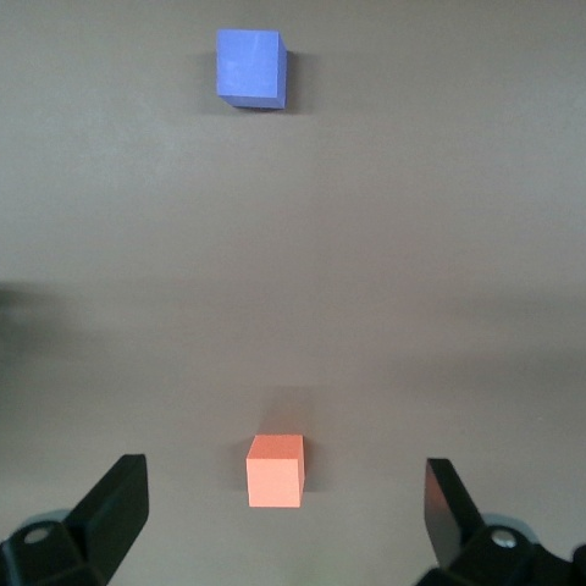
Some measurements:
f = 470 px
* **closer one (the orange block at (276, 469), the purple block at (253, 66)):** purple block
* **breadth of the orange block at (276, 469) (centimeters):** 6.7
